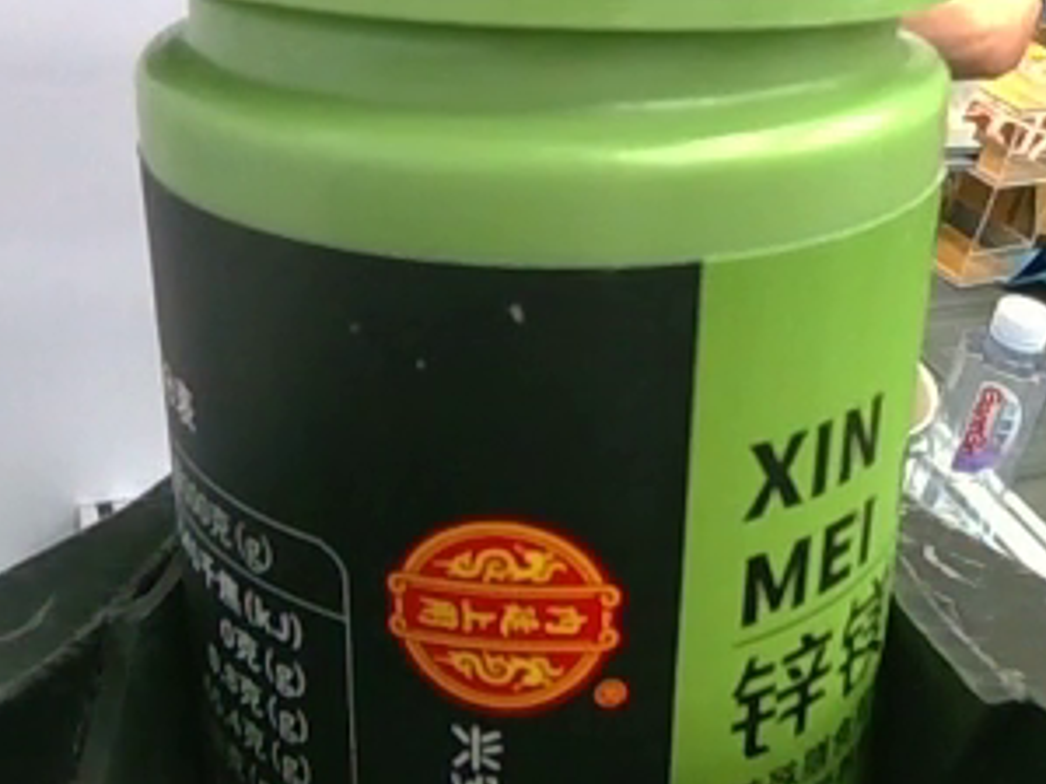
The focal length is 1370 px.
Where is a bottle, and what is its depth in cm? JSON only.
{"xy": [547, 397], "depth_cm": 7.0}
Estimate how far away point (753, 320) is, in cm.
7.1
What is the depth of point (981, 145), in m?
2.90
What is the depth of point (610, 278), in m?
0.07
